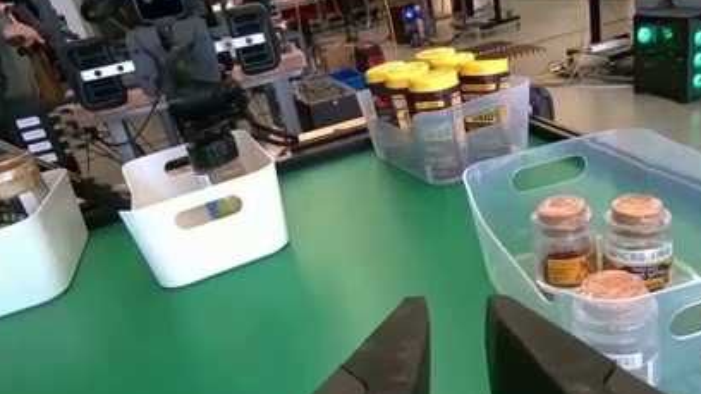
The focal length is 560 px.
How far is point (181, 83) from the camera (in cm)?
53.3
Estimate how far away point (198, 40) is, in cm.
51.2
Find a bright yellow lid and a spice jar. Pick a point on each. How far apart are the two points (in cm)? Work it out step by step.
Bright yellow lid: at (493, 66), depth ≈ 60.5 cm
Spice jar: at (640, 217), depth ≈ 34.1 cm
Offset across the image ≈ 17.8 cm
Depth offset = 60.5 − 34.1 = 26.4 cm
Total distance = √(offset across the image² + depth offset²) = √(17.8² + 26.4²) = 31.8 cm
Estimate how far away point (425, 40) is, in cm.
438.1
